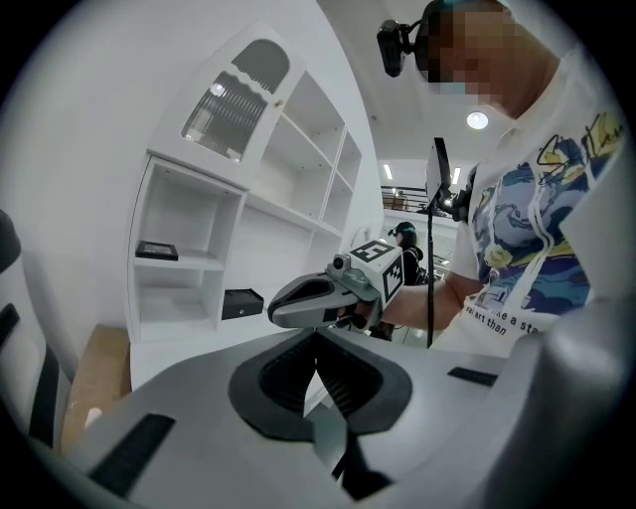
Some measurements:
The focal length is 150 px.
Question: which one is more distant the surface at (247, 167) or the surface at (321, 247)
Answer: My answer is the surface at (321, 247).

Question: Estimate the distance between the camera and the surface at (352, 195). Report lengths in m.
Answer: It's 0.94 meters away.

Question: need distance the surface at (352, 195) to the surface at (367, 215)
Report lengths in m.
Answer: They're about 0.90 meters apart.

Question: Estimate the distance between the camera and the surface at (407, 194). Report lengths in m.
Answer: It's 3.98 meters away.

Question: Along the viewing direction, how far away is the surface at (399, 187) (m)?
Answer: Close to 4.17 meters.

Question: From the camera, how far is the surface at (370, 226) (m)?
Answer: The camera is 1.91 meters from the surface at (370, 226).

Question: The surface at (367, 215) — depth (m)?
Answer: I'd estimate 1.75 meters.

